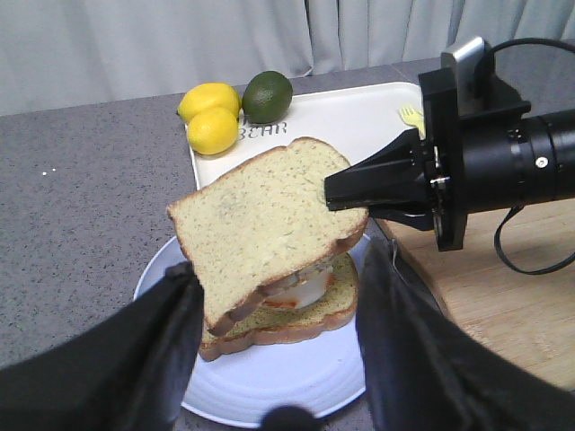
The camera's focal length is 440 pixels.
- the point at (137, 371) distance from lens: 7.7cm
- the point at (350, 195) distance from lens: 29.6cm
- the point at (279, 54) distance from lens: 75.5cm
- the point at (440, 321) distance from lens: 8.6cm
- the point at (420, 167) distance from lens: 27.4cm
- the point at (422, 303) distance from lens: 9.3cm
